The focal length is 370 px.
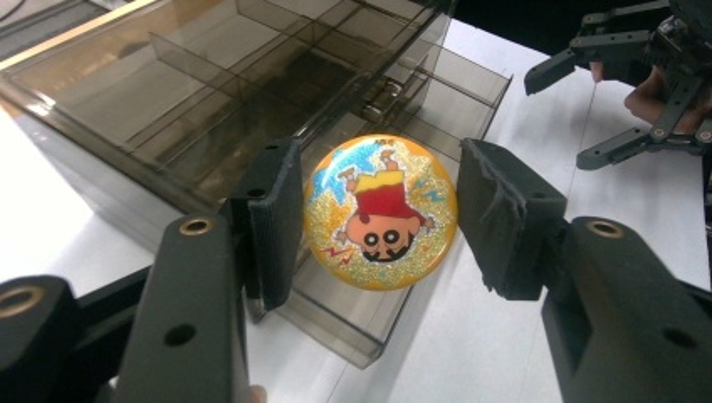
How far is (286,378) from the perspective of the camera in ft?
0.635

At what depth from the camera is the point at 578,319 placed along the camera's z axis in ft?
0.224

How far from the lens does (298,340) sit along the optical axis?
0.206m

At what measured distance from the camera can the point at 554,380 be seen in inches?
8.26

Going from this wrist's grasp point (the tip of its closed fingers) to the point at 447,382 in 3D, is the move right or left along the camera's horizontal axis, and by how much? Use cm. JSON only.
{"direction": "right", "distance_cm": 4.6}

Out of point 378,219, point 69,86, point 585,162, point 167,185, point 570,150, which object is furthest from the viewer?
point 570,150

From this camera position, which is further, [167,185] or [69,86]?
[69,86]

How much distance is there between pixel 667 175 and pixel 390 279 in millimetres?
363

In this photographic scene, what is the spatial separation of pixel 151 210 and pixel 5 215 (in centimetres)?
16.2

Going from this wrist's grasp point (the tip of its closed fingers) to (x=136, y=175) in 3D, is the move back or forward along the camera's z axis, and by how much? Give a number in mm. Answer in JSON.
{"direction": "forward", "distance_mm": 23}

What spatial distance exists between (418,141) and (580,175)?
14.2 cm

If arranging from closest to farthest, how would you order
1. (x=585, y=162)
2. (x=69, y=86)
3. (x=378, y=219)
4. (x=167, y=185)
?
1. (x=378, y=219)
2. (x=167, y=185)
3. (x=69, y=86)
4. (x=585, y=162)

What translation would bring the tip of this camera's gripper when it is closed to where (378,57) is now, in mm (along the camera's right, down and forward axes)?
(7, -71, 84)

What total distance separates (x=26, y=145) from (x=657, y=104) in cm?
48.7

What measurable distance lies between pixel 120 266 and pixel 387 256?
0.197 meters

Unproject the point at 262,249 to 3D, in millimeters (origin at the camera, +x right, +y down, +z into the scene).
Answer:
(-19, 10, 74)

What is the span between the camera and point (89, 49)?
0.179m

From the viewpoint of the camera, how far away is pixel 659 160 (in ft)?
1.110

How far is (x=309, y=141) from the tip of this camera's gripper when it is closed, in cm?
5.3

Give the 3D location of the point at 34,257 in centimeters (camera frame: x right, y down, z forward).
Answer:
(-19.1, 3.3, 21.5)

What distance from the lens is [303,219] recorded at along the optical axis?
9.6cm

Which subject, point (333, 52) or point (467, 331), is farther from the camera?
point (333, 52)

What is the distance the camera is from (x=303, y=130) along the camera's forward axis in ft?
0.502

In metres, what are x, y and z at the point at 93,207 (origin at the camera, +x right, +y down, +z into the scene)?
(-0.161, 0.003, 0.222)

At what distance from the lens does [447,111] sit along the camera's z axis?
33.5 centimetres
